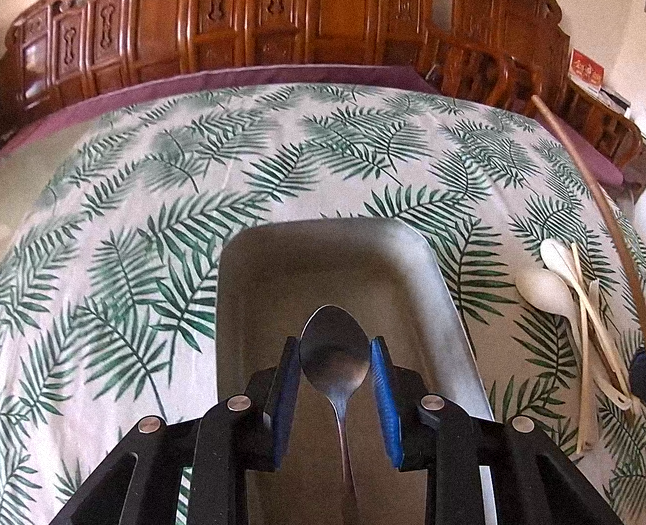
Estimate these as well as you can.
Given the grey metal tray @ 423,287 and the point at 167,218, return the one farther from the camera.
the point at 167,218
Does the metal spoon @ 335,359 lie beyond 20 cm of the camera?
no
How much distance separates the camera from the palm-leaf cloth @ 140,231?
24.2 cm
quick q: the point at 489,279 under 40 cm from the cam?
yes
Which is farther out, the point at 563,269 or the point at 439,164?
the point at 439,164
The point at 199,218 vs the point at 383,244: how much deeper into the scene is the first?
6.1 cm
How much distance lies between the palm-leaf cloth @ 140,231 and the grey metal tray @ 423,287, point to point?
24.2 cm
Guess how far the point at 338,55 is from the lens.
94.5 cm
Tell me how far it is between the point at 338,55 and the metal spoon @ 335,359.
116.4 cm
